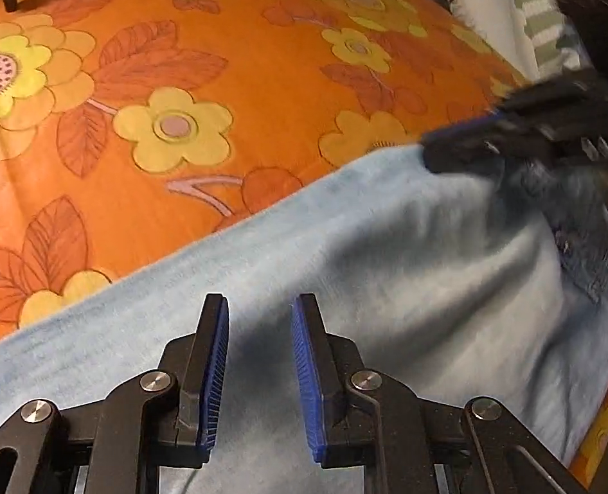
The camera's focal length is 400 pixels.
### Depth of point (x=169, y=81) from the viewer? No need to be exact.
220 millimetres

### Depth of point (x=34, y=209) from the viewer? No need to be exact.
154 millimetres

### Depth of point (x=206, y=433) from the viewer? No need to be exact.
71 millimetres

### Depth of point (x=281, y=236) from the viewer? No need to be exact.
166 millimetres

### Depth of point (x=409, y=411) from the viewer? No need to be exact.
72 millimetres

